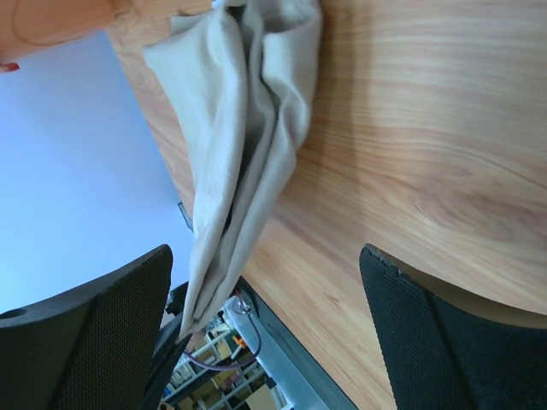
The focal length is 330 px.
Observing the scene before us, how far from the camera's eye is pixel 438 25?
0.369 feet

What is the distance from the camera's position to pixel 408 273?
10.3 centimetres

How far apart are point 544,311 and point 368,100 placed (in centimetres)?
11.4

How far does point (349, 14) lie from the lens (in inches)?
5.56

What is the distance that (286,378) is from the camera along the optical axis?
0.749 meters

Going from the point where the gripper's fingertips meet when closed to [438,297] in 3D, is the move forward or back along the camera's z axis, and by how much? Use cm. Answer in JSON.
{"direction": "back", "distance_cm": 6.5}

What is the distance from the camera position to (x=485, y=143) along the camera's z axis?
11.8 cm

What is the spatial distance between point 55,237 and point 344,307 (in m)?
0.749

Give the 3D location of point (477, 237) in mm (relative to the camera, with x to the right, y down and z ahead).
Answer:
(89, 15, 141)

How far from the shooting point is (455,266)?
0.524 ft

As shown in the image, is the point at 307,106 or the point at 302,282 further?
the point at 302,282

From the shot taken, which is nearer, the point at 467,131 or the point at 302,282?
the point at 467,131

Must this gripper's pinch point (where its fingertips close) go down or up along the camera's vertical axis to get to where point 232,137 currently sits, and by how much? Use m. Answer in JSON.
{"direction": "up", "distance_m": 0.056}

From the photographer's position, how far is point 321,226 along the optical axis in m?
0.260

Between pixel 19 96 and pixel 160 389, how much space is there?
684mm

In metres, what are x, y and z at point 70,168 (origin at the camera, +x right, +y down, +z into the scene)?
(-0.447, -0.078, 0.735)

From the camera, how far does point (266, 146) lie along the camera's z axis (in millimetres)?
184

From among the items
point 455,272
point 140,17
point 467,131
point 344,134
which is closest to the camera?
point 467,131

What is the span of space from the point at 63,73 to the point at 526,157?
0.787 meters

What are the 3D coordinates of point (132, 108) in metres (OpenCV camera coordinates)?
(-0.311, -0.215, 0.748)

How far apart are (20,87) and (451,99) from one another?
2.555 feet

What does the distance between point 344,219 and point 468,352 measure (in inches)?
6.30

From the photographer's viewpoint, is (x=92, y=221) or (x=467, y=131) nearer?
(x=467, y=131)

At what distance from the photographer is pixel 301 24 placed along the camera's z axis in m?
0.156

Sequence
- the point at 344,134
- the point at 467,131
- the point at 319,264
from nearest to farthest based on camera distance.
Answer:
the point at 467,131, the point at 344,134, the point at 319,264

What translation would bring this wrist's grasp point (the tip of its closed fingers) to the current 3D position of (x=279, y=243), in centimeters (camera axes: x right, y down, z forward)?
(1.1, 2.4, 21.6)

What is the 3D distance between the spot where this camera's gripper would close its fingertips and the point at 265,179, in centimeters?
4.9
